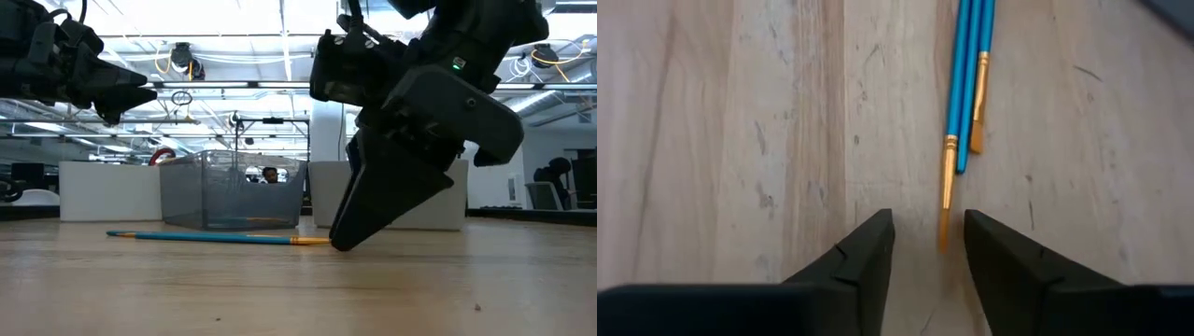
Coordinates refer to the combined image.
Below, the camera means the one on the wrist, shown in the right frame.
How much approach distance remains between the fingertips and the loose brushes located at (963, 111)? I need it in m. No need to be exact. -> To be level with the loose brushes located at (963, 111), the gripper must still advance 0.01 meters.
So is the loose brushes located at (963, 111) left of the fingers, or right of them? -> The lateral correction needed for the loose brushes located at (963, 111) is to the right.
